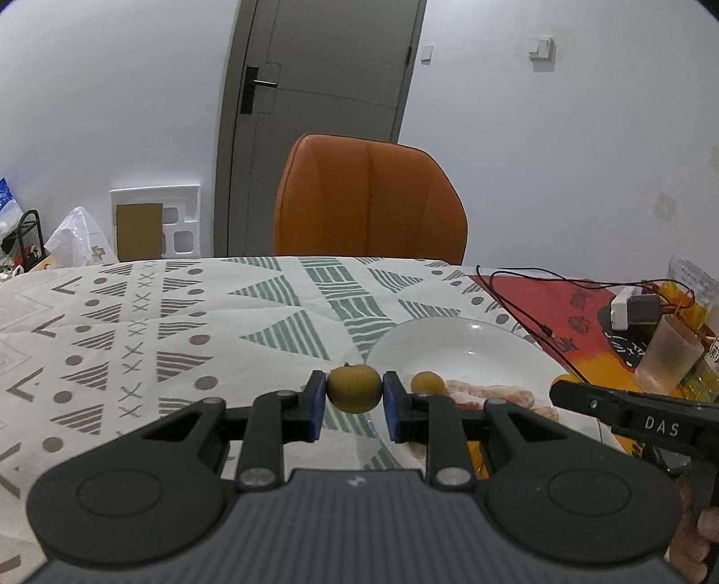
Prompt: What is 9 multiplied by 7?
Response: Sixty-three

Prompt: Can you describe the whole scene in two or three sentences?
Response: A black gripper holds a small round yellowish-brown object above a table covered with a patterned cloth. A white plate with food on it sits behind the gripper, with cables and assorted items to the right. In the background are a brown chair, a grey door and pale walls.

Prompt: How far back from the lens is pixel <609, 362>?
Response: approximately 14.7 inches

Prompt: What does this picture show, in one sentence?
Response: It shows a black gripper with blue-edged tips holding a small round item over a dining table with a patterned cloth and a plate of food.

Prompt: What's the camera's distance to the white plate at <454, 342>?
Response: approximately 11.9 inches

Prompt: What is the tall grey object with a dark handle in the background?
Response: It is a door.

